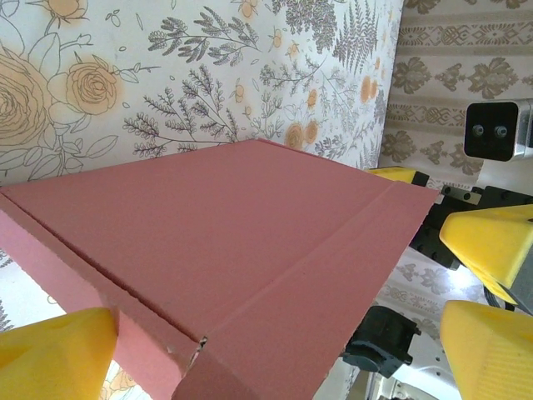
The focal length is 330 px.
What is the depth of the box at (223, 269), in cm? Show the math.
Actual size ≈ 15.6 cm
Endpoints: (22, 269), (392, 269)
Apparent size = 392 − 22 = 370 px
Distance from the camera = focal length × actual size / apparent size = 330 × 15.6 / 370 = 13.9 cm
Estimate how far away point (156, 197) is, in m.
0.162
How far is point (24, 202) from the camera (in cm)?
13.8
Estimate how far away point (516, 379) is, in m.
0.066
